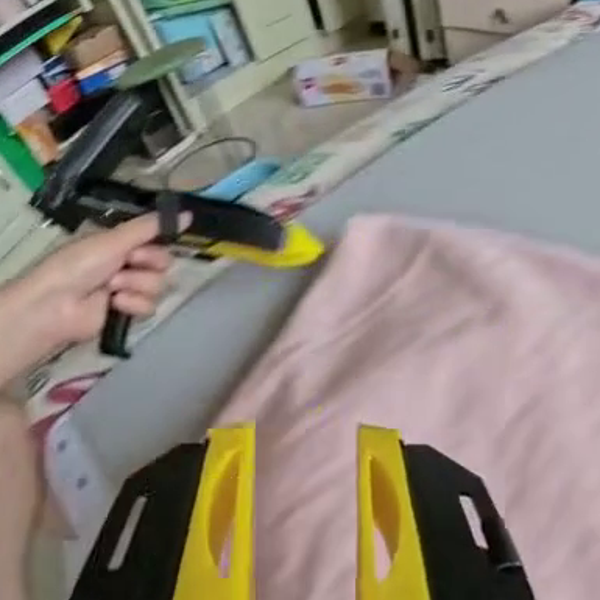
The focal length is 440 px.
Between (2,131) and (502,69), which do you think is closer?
(502,69)

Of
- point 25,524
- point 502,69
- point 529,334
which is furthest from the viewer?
point 502,69

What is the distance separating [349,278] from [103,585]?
1.230 feet

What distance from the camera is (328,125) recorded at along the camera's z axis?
74.13 inches

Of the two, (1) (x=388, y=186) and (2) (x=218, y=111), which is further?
(2) (x=218, y=111)

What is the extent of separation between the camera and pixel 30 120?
200.2 centimetres

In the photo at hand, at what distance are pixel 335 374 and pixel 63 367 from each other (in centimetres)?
36.1

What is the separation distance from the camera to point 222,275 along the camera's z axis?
0.489m

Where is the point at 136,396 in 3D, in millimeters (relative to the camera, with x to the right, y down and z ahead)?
(-162, 88, 415)

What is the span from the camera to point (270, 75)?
7.894 feet

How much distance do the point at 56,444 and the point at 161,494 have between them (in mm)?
415

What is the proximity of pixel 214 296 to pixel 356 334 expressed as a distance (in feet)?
0.556

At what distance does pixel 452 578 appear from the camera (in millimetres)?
64

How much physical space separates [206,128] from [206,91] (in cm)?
20.9

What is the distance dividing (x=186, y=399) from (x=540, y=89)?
2.465ft

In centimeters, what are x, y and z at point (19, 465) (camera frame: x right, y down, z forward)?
(-33.5, 17.0, 43.8)

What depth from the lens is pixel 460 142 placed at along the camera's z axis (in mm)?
583

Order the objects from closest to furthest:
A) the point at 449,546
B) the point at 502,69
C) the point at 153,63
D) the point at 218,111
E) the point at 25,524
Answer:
the point at 449,546 < the point at 25,524 < the point at 502,69 < the point at 153,63 < the point at 218,111

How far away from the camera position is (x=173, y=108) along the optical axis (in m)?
2.124

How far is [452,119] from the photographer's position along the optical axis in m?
0.643

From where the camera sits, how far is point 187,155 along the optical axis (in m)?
2.135

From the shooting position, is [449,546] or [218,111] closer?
[449,546]

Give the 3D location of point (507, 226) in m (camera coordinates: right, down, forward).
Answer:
(0.209, -0.085, 0.437)
